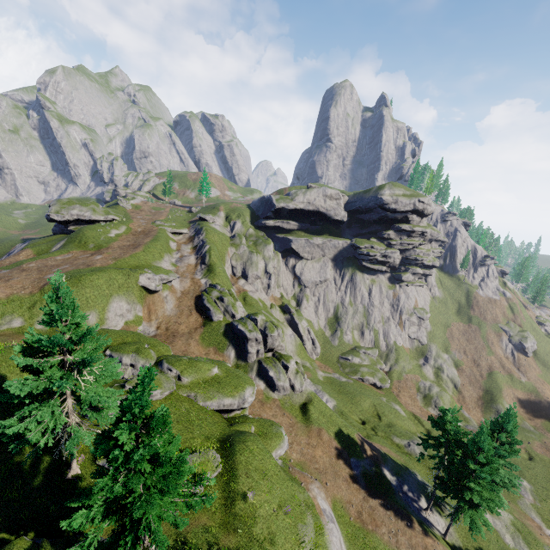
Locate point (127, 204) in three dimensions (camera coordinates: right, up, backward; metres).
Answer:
(-37.68, 17.91, -70.31)

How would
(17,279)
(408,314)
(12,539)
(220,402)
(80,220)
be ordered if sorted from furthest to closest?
(408,314) > (80,220) > (17,279) > (220,402) > (12,539)

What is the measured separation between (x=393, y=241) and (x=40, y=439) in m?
74.3

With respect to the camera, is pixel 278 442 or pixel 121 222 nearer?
pixel 278 442

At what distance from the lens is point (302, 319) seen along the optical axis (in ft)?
202

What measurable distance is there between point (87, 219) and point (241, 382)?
53238 mm

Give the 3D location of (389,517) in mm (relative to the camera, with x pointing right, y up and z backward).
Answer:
(11375, -24070, -27266)

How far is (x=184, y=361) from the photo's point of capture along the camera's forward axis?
87.5 feet

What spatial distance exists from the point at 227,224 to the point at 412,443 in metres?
60.0

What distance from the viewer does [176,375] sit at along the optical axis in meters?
25.7

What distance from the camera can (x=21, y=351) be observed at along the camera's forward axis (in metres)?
14.4

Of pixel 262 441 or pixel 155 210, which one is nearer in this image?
pixel 262 441

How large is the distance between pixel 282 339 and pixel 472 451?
79.2 feet

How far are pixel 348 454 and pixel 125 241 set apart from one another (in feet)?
166

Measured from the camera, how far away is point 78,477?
664 inches

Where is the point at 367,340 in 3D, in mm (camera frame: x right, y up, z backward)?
(23054, -16406, -68625)

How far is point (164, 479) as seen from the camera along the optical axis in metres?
10.2

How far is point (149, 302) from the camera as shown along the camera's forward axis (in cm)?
4144

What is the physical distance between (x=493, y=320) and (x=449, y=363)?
21.2 metres

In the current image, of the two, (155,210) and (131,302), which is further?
(155,210)

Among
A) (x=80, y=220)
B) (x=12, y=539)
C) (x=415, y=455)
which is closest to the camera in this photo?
(x=12, y=539)

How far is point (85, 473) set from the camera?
17.2m

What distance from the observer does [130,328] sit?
125 ft
